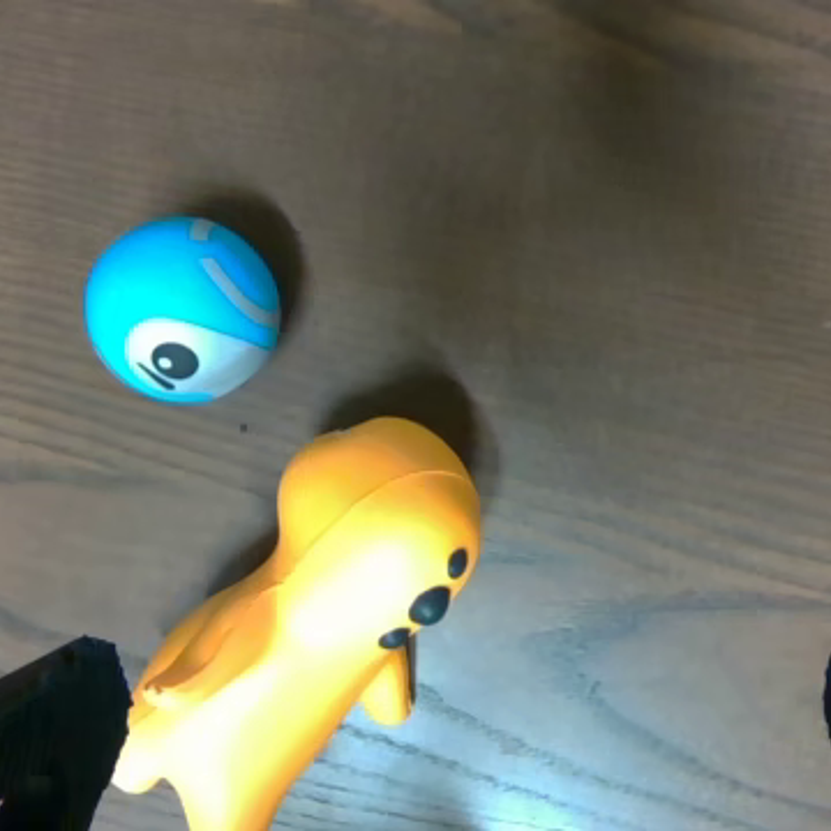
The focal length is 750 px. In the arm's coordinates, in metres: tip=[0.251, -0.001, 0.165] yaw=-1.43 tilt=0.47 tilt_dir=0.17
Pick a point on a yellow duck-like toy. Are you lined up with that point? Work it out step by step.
Yellow duck-like toy: at (289, 649)
Where the gripper would land: (469, 540)
Offset right in the image ≈ -0.050 m
Offset up in the image ≈ -0.029 m
Image right, in the arm's axes = (cos(yaw), sin(yaw)) = (cos(-1.43), sin(-1.43)) = (0.140, -0.990)
Image up, in the arm's axes = (-sin(yaw), cos(yaw)) = (0.990, 0.140)
Move = offset right * image right + offset up * image up = -0.050 * (0.140, -0.990) + (-0.029) * (0.990, 0.140) = (-0.036, 0.045) m
New position = tip + move = (0.251, -0.001) + (-0.036, 0.045) = (0.215, 0.044) m
Distance to move = sqrt((-0.036)^2 + 0.045^2) = 0.058 m
Lined up (within 0.02 m)? 0.058 >= 0.02, so no
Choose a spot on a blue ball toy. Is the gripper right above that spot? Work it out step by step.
Blue ball toy: at (181, 308)
Where the gripper would land: (469, 540)
Offset right in the image ≈ -0.084 m
Offset up in the image ≈ 0.066 m
Image right, in the arm's axes = (cos(yaw), sin(yaw)) = (cos(-1.43), sin(-1.43)) = (0.140, -0.990)
Image up, in the arm's axes = (-sin(yaw), cos(yaw)) = (0.990, 0.140)
Move = offset right * image right + offset up * image up = -0.084 * (0.140, -0.990) + 0.066 * (0.990, 0.140) = (0.054, 0.092) m
New position = tip + move = (0.251, -0.001) + (0.054, 0.092) = (0.305, 0.091) m
Distance to move = sqrt(0.054^2 + 0.092^2) = 0.107 m
Lined up (within 0.02 m)? 0.107 >= 0.02, so no
